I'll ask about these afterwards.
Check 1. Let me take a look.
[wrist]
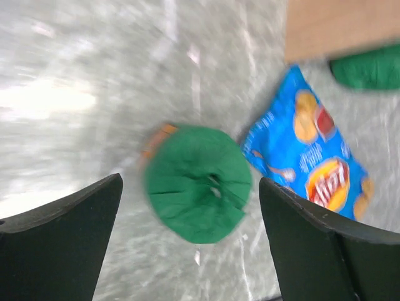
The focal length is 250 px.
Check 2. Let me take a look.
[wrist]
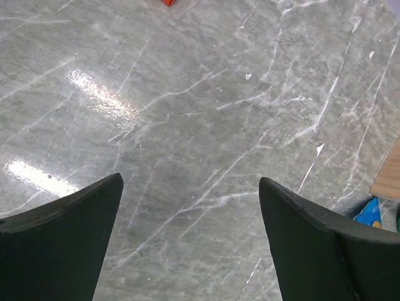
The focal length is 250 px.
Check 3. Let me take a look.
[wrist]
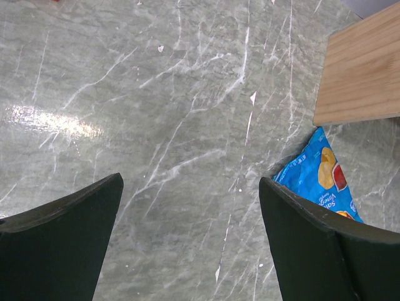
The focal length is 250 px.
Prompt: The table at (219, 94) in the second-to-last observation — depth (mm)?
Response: The distance from the camera to the table at (219, 94) in the second-to-last observation is 340 mm.

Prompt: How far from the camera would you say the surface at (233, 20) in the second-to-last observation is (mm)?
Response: The depth at the surface at (233, 20) in the second-to-last observation is 337 mm.

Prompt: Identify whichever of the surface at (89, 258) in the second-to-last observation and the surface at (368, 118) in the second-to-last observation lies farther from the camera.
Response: Of the surface at (89, 258) in the second-to-last observation and the surface at (368, 118) in the second-to-last observation, the more distant from the viewpoint is the surface at (368, 118) in the second-to-last observation.

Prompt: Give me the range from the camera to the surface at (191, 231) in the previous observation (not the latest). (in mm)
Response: The depth at the surface at (191, 231) in the previous observation (not the latest) is 346 mm.

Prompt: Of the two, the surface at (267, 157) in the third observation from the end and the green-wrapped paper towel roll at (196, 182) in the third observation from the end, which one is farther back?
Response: Comparing the surface at (267, 157) in the third observation from the end with the green-wrapped paper towel roll at (196, 182) in the third observation from the end, the object at greater depth is the surface at (267, 157) in the third observation from the end.

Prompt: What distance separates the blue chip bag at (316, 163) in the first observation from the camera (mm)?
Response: The distance between the lens and the blue chip bag at (316, 163) in the first observation is 397 mm.

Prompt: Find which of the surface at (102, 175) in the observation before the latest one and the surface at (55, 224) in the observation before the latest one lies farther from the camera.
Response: Depth comparison of the surface at (102, 175) in the observation before the latest one and the surface at (55, 224) in the observation before the latest one: the farther is the surface at (102, 175) in the observation before the latest one.

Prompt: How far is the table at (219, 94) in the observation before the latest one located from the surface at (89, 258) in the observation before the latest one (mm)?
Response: The segment joining the table at (219, 94) in the observation before the latest one and the surface at (89, 258) in the observation before the latest one has a length of 276 mm.

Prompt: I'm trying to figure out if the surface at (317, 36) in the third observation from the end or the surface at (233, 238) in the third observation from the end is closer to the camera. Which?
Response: Looking at the surface at (317, 36) in the third observation from the end and the surface at (233, 238) in the third observation from the end, the camera sits closer to the surface at (317, 36) in the third observation from the end.

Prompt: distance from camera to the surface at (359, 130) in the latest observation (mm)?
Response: From the lens, the surface at (359, 130) in the latest observation is about 552 mm away.

